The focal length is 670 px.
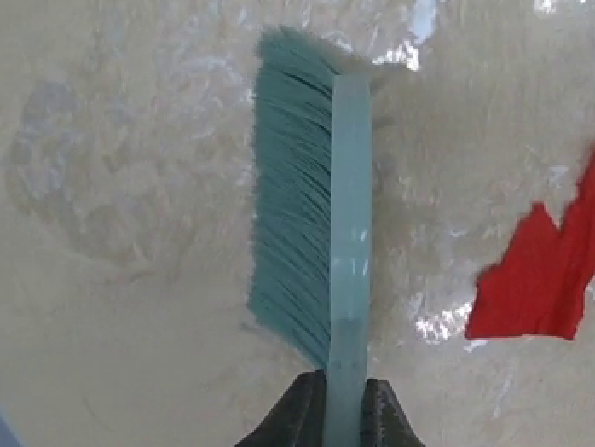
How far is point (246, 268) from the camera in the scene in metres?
0.267

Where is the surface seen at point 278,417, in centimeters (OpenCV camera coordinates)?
(-0.3, 3.2, 11.0)

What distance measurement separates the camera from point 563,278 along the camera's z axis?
23.5 centimetres

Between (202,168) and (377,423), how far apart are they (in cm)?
17.1

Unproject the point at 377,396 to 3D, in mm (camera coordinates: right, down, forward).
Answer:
(15, 32, 122)

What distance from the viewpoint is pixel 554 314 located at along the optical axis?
239mm

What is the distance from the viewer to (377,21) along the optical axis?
23.0 cm

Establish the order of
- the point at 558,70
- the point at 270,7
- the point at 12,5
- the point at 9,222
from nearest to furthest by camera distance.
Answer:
the point at 558,70, the point at 270,7, the point at 12,5, the point at 9,222

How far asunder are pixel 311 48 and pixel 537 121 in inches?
3.25

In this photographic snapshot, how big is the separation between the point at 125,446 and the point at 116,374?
3.7 cm

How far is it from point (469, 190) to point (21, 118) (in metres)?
0.174

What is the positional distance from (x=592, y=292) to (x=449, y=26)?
0.356ft

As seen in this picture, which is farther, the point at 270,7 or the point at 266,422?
the point at 270,7

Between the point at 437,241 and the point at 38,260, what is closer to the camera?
the point at 437,241

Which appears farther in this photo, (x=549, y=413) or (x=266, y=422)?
(x=549, y=413)

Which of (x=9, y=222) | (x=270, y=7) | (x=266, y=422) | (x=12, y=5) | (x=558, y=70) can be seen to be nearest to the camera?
(x=266, y=422)

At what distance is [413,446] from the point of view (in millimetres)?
98

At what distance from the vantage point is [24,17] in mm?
263

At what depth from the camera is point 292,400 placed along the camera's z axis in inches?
4.69

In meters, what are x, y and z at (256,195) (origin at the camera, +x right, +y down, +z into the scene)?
(-0.015, -0.010, 0.258)

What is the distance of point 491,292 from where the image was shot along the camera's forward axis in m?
0.244

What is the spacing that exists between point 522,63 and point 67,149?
174mm

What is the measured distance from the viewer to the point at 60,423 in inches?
12.30
